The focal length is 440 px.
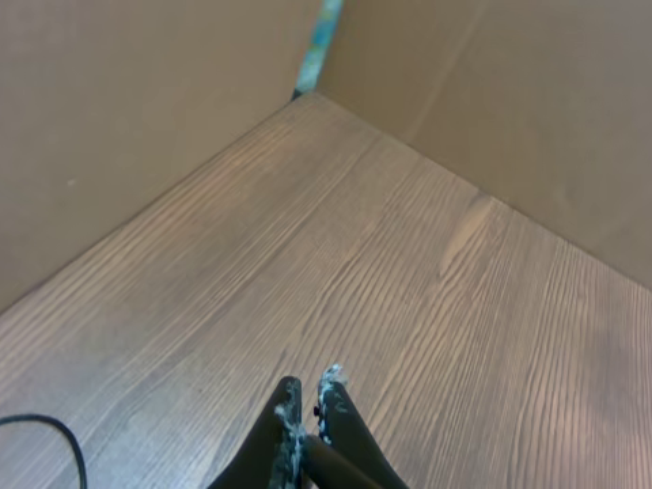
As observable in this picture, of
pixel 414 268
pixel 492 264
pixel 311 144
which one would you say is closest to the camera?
pixel 414 268

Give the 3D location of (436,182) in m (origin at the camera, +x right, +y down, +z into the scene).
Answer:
(0.199, -0.112, 0.800)

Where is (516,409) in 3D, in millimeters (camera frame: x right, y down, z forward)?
(238, 206, 552)

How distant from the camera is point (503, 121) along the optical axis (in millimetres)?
736

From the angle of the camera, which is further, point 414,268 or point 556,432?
point 414,268

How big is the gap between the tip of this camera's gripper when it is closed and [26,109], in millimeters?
370

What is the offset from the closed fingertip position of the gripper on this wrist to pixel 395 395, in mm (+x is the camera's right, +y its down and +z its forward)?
(84, 142, 419)

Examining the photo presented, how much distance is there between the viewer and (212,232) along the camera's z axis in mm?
582

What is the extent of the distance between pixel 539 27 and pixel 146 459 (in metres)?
0.728

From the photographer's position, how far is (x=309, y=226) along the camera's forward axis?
25.29 inches

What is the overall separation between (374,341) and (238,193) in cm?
28.5

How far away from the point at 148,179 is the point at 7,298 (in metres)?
0.203

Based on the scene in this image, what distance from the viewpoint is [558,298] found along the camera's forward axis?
703 millimetres

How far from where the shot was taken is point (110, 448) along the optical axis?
1.300ft

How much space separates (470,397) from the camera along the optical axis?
543 millimetres

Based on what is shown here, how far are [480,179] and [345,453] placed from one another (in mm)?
822

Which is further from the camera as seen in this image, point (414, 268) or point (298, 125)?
point (298, 125)

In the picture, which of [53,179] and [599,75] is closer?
[53,179]

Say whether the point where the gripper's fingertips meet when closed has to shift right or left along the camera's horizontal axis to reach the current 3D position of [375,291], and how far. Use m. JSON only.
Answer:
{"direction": "right", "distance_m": 0.070}

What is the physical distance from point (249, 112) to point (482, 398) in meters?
0.531

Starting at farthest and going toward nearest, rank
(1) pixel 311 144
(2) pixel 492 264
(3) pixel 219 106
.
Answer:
(1) pixel 311 144, (2) pixel 492 264, (3) pixel 219 106

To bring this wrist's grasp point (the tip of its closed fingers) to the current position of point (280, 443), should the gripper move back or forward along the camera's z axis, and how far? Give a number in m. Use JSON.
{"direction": "back", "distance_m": 0.030}

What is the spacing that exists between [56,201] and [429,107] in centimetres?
60.7

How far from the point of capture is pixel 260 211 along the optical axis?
632 mm

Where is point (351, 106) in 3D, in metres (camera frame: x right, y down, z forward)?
(0.049, -0.268, 0.858)

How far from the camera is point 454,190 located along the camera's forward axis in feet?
2.627

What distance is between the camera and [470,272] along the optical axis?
67.9 centimetres
